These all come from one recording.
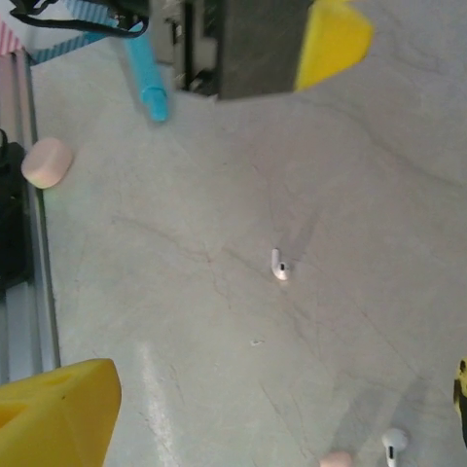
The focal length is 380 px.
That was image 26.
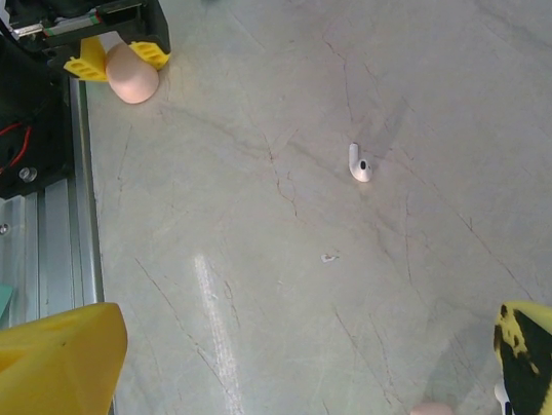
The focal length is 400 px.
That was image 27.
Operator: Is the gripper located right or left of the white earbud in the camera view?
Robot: Left
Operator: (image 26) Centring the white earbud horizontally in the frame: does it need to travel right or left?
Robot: Left
